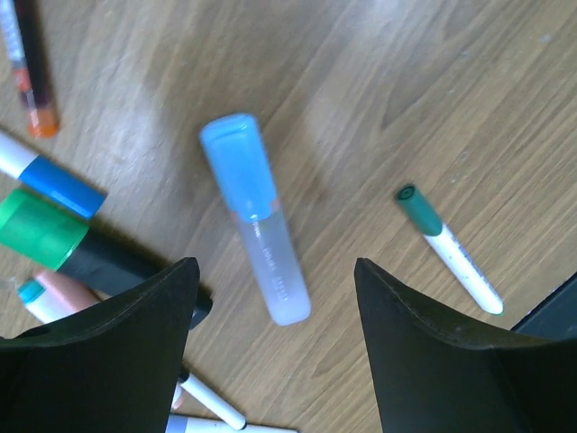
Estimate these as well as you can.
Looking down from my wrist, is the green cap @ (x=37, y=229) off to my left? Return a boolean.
true
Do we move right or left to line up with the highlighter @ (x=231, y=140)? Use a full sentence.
The highlighter @ (x=231, y=140) lies to the gripper's left.
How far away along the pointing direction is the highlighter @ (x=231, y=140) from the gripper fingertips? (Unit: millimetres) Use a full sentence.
The highlighter @ (x=231, y=140) lies ahead of the gripper tips, along the gripper axis, by 33 mm.
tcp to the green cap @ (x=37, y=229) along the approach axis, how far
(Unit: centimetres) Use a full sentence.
The axial distance from the jaws to the green cap @ (x=37, y=229) is 1.0 cm.
